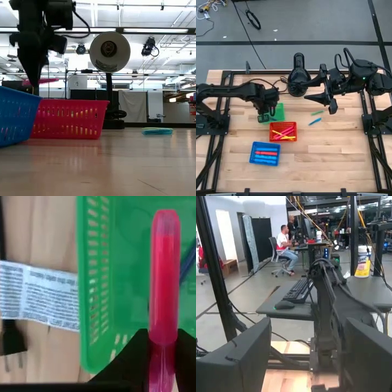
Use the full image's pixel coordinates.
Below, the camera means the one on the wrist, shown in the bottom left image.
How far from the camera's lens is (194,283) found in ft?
0.63

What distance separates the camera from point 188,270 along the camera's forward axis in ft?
0.62

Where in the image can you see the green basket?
(95, 280)

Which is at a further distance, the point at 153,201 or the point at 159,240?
the point at 153,201

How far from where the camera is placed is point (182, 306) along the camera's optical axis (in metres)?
0.20

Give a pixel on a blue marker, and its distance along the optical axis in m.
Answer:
(194, 252), 0.184 m

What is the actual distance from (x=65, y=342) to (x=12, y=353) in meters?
0.05

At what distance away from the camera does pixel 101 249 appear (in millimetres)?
189

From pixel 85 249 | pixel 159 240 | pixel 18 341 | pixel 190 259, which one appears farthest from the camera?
pixel 18 341

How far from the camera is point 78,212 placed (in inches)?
5.97

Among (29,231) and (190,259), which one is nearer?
(190,259)

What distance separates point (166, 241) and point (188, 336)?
0.136ft

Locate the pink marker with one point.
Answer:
(162, 300)

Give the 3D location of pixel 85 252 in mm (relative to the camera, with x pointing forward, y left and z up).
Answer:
(160, 8, 28)

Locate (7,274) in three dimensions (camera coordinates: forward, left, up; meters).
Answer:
(0.230, 0.083, 0.018)

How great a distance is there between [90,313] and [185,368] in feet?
0.35

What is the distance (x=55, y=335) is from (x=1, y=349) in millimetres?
49

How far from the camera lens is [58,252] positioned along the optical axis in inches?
8.65

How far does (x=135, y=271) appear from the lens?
0.20 metres

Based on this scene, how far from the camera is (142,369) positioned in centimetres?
6.4
